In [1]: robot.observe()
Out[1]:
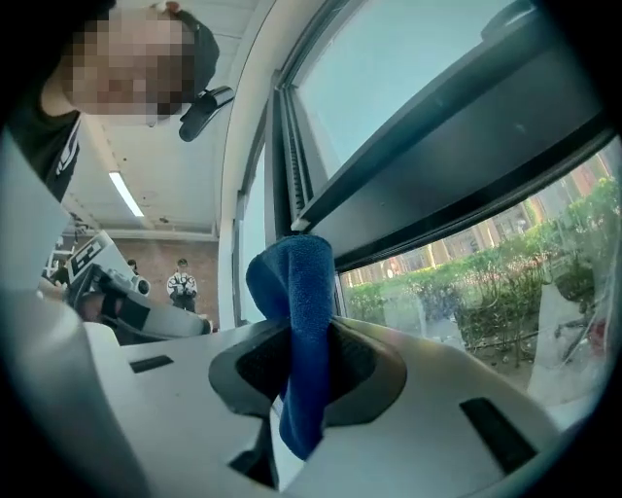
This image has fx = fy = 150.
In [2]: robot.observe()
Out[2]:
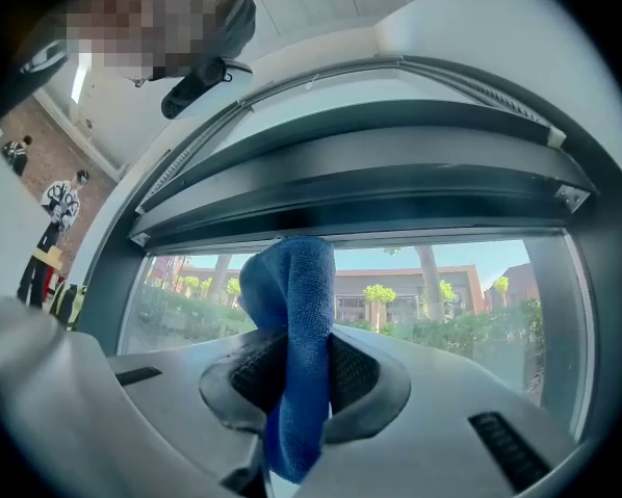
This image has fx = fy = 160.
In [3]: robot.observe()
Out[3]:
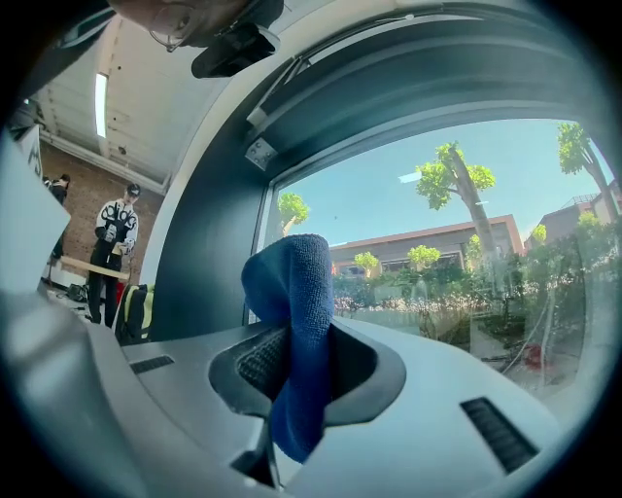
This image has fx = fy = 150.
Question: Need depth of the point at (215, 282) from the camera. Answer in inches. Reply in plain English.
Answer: It's 6.3 in away.

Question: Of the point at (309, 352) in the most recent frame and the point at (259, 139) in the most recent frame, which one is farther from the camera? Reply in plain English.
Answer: That would be the point at (259, 139) in the most recent frame.

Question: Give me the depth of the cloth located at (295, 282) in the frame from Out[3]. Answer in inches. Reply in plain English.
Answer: Its depth is about 3.7 in.

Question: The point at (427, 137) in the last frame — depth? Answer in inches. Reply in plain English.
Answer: Around 5.0 in.

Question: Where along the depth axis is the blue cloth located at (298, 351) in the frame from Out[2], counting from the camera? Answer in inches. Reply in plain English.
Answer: Estimated at 3.3 in.

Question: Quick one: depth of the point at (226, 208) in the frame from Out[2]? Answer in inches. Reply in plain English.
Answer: Approximately 6.5 in.

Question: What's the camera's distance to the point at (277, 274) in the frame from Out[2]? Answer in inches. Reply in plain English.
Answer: It's roughly 4.2 in from the lens.

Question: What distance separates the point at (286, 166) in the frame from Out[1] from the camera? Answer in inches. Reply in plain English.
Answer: About 11.9 in from the camera.

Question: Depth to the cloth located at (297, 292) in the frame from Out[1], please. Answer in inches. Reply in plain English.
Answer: Estimated at 3.7 in.

